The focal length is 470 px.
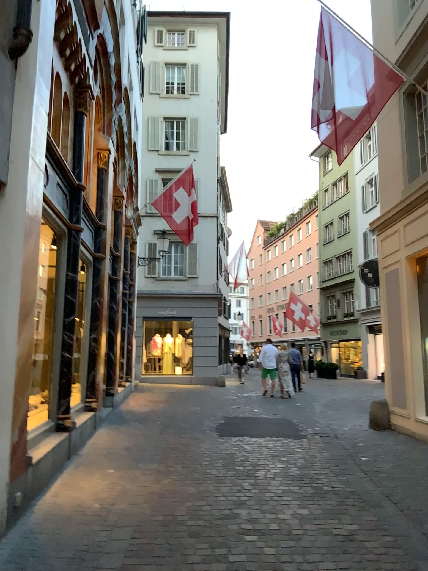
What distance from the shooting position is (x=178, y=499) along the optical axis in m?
4.19

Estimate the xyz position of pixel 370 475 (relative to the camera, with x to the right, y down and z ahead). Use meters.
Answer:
(1.64, 2.04, 4.95)

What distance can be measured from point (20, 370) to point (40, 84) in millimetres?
2366

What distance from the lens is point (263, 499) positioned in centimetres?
418

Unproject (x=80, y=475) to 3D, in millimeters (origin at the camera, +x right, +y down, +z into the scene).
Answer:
(-1355, 1995, 4840)

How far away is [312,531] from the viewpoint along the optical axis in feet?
11.7

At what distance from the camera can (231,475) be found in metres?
4.87

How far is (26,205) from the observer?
357 cm

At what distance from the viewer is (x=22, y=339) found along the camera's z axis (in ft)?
12.0

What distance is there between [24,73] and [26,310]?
1757 millimetres

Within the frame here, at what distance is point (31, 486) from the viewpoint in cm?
437

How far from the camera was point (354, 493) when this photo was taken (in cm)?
440

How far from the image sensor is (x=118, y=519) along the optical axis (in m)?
3.77

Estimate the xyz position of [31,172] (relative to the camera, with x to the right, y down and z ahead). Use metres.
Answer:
(-1.39, -0.82, 3.62)
